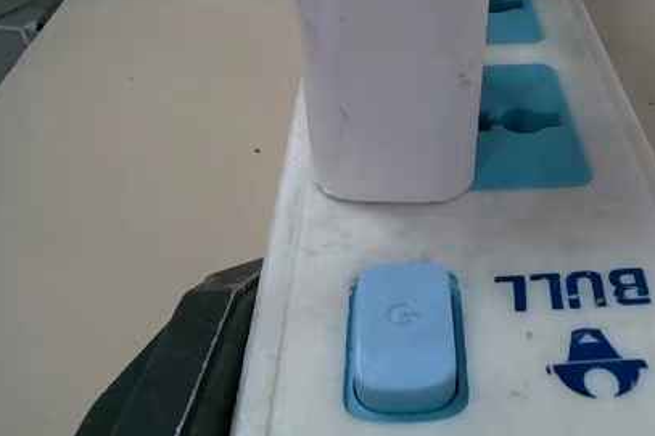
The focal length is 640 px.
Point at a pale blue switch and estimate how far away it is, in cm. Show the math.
Location: (403, 319)
Opposite edges: (353, 340), (454, 336)
Span in the image = sqrt((454 - 353)**2 + (340 - 336)**2) = 101 px
True span ~ 1.1 cm
Distance = focal length * true span / span in the image = 640 * 1.1 / 101 = 7.0 cm
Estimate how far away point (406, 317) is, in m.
0.069
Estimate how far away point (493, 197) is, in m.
0.087
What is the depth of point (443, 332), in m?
0.068
